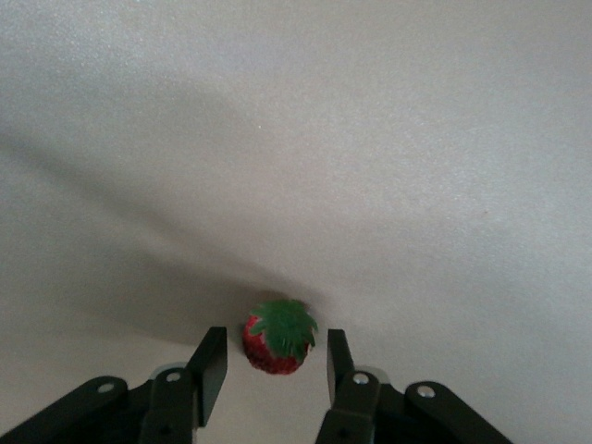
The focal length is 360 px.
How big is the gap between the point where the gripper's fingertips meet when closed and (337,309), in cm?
3.7

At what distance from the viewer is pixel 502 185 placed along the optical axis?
164mm

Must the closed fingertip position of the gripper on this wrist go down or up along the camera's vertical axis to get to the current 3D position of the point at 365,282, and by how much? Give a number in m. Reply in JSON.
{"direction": "up", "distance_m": 0.036}

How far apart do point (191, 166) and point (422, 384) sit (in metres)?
0.12

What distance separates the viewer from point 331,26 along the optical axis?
0.14 metres

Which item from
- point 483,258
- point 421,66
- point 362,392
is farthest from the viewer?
point 483,258

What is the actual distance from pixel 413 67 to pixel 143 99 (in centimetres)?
11.1

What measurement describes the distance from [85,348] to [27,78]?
0.12m

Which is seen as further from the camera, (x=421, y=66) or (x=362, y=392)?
(x=421, y=66)

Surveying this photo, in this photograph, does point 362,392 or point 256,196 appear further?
point 256,196

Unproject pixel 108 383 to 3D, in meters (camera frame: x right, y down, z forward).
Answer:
(-0.058, 0.048, 0.109)

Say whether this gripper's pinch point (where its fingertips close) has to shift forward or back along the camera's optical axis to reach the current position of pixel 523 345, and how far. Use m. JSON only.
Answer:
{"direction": "forward", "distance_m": 0.019}

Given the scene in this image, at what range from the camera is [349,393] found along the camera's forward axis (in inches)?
4.27

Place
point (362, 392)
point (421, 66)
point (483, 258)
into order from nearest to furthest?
point (362, 392) → point (421, 66) → point (483, 258)

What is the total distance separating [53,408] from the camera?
0.321ft

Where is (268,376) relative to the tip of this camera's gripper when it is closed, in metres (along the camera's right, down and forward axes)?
(-0.005, 0.012, 0.012)

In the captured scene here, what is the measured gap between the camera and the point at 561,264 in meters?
0.17

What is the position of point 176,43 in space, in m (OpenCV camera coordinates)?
(-0.048, -0.072, 0.140)

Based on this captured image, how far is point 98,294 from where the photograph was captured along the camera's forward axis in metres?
0.16

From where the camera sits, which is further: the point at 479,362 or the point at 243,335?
the point at 479,362

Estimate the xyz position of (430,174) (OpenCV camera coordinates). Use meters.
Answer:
(0.059, -0.023, 0.160)

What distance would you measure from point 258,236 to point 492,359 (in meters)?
0.14

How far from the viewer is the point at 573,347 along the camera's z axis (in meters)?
0.19

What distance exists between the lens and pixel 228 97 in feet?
0.48

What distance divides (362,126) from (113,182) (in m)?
0.11

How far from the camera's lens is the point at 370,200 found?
0.527 feet

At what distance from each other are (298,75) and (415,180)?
0.224ft
